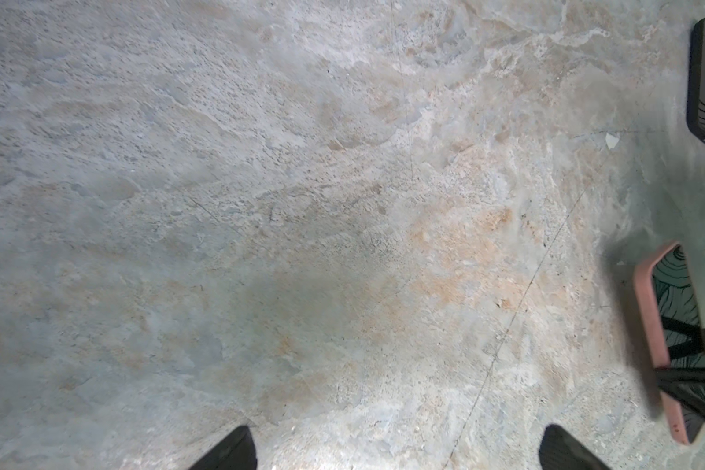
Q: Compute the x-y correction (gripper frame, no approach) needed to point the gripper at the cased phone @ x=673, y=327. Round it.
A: The sideways and vertical offset from the gripper's axis to the cased phone @ x=673, y=327 is 9 inches to the right and 2 inches down.
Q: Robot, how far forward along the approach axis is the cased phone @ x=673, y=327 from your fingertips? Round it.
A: For the fingertips to be even with the cased phone @ x=673, y=327, the arm must advance 5 inches.
